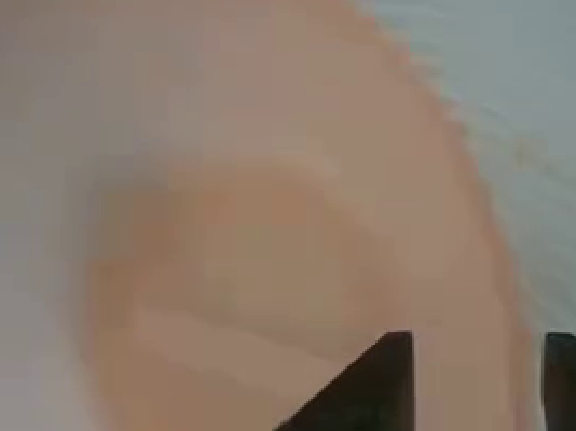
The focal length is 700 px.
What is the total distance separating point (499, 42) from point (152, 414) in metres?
0.137

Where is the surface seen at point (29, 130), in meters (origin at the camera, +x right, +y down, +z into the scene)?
(-0.075, -0.025, 0.224)

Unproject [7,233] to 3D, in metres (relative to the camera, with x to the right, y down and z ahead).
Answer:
(-0.081, 0.006, 0.225)

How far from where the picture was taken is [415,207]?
175mm

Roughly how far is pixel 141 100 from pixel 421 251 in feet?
0.304

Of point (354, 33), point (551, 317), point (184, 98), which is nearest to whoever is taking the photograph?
point (551, 317)

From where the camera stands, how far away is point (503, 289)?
0.163 m

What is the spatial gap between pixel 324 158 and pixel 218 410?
0.244 feet

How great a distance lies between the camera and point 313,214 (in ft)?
0.616

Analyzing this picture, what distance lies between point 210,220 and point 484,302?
8.0 cm

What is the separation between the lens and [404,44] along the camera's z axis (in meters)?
0.178

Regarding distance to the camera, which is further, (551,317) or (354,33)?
(354,33)

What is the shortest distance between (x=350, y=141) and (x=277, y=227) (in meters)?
0.031

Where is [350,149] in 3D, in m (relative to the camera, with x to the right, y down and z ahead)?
(0.017, -0.017, 0.184)

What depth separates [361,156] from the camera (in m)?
0.182

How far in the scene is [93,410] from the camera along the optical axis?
0.689 feet

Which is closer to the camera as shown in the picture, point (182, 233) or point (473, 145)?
point (473, 145)

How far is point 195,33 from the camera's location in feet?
0.661

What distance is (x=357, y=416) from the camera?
7.4 centimetres

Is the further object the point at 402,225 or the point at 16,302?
the point at 16,302

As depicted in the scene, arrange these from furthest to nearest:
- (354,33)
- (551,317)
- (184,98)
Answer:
(184,98), (354,33), (551,317)

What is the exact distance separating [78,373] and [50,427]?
0.019 metres

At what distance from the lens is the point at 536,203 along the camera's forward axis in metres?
0.162
